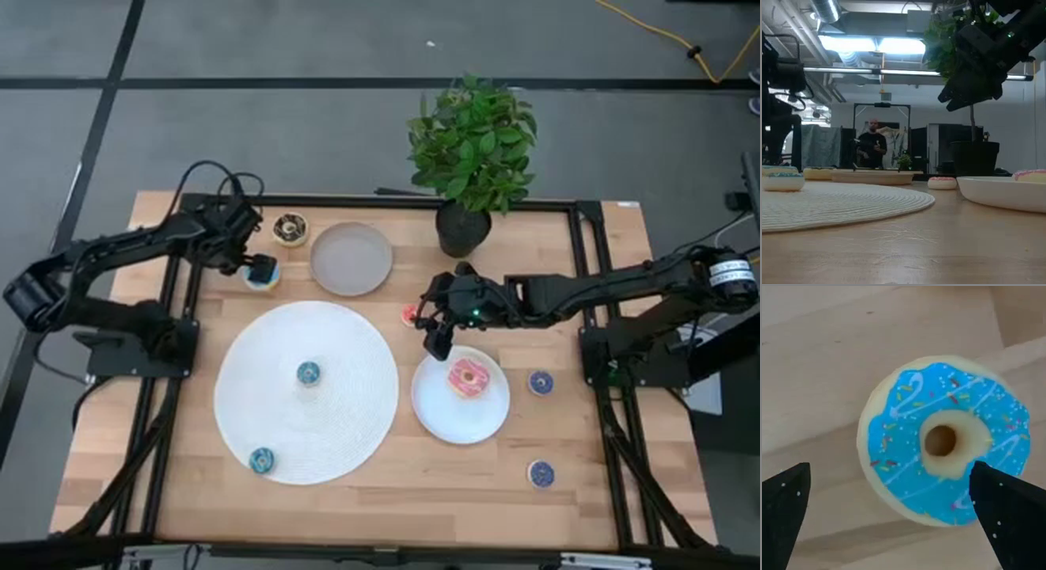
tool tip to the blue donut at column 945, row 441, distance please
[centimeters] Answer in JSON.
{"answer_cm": 4.3}
